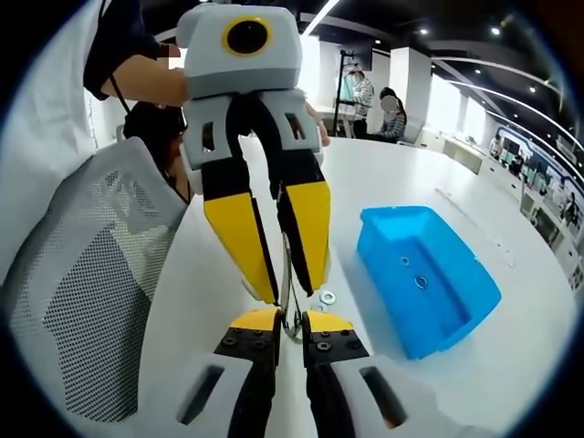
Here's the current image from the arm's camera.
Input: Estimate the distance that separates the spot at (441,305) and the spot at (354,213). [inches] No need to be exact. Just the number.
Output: 8
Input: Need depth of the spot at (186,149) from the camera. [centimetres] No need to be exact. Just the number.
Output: 9
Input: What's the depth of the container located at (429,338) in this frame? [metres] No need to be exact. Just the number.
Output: 0.10
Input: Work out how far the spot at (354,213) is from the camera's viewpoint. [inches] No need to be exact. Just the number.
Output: 12
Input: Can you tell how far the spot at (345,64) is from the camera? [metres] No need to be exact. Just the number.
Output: 1.41
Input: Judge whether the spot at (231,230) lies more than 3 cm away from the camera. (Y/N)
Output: Y
